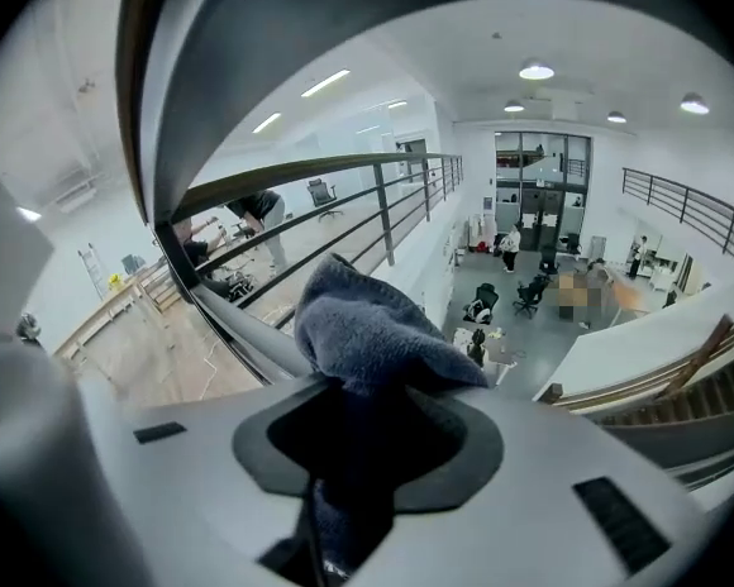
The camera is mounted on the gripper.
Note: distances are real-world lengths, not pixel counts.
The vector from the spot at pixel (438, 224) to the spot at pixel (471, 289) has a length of 4.0 m.
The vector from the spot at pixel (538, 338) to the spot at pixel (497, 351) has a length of 1.9 m.
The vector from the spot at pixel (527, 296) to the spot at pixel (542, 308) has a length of 0.9 m.
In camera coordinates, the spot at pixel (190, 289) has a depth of 0.4 m.
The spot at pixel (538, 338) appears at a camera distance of 3.6 m.
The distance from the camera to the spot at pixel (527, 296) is 4.0 m.
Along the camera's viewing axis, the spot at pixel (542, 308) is 4.3 m out.
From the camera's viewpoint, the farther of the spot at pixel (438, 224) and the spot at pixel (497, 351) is the spot at pixel (497, 351).
